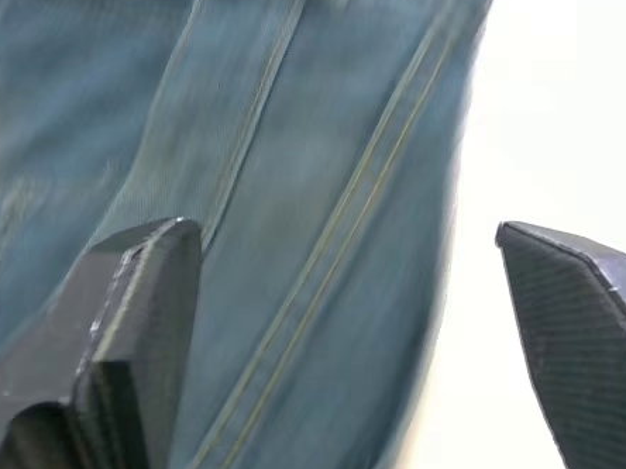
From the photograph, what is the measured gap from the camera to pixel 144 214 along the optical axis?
0.20m

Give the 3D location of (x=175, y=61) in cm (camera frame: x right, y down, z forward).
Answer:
(-5.6, -7.0, 22.2)

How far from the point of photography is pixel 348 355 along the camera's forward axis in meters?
0.17

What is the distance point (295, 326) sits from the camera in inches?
6.89

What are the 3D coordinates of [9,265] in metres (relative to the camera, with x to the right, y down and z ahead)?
(-0.110, 0.011, 0.197)

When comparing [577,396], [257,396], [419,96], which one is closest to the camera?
[577,396]

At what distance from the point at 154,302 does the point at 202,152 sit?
0.476ft

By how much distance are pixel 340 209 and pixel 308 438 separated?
0.250 ft

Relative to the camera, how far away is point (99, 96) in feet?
0.71

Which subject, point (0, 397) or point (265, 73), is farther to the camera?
point (265, 73)

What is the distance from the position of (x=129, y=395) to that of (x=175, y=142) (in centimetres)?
16.1

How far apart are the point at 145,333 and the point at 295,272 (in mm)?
118

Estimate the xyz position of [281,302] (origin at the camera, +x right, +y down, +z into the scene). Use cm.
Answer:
(-1.0, 2.2, 17.8)

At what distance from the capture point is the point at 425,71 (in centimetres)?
21.5

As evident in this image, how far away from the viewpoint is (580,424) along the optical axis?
7.7 centimetres

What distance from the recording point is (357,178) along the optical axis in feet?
0.65

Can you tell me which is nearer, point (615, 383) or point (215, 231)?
point (615, 383)

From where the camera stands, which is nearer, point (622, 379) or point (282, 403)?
point (622, 379)

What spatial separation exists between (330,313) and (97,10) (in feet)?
0.54

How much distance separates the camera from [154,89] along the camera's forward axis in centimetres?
21.9

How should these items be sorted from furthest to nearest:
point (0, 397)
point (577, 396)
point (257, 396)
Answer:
point (257, 396)
point (577, 396)
point (0, 397)

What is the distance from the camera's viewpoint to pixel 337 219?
19.1 centimetres
